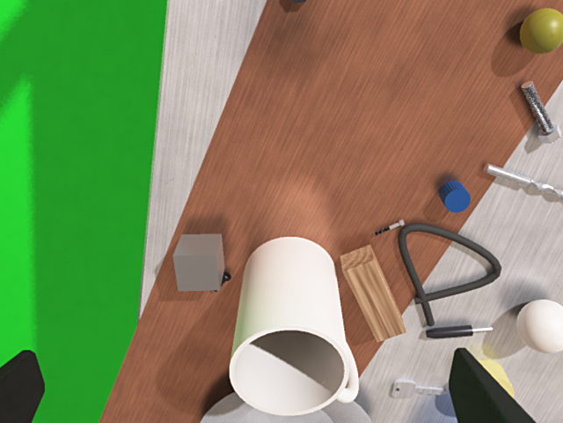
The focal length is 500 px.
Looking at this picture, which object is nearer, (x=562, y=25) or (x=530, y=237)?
(x=562, y=25)

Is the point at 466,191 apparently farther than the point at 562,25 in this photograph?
Yes

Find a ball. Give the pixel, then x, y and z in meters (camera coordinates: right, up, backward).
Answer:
[543,31], at (0.156, 0.107, -0.288)

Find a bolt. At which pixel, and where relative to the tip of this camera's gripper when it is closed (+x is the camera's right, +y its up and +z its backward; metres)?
(390, 227), offset (0.090, 0.023, -0.263)

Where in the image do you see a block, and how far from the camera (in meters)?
(199, 262), 0.359 meters

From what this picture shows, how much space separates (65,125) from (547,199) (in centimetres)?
104.9

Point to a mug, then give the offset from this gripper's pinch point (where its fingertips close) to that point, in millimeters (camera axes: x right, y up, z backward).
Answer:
[290, 358], offset (14, -73, -255)

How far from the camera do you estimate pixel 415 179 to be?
0.36 metres

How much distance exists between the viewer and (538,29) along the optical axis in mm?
289

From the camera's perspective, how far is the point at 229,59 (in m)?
0.33

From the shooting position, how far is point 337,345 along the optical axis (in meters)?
0.30

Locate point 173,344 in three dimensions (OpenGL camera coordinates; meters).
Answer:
(-0.093, -0.114, -0.433)

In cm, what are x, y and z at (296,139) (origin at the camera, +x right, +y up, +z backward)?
(1.0, 5.0, -34.8)

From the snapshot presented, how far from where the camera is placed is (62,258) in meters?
1.30

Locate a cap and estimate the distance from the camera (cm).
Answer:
(454, 196), 34.9 cm

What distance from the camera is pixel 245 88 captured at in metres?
0.33

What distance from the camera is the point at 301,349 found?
0.37m

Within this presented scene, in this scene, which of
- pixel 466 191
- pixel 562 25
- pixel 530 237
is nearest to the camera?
pixel 562 25

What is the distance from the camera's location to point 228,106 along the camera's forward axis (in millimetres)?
338

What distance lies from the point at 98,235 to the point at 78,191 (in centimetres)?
12.3

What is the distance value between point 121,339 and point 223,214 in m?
1.17

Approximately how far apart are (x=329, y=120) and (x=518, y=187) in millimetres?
152
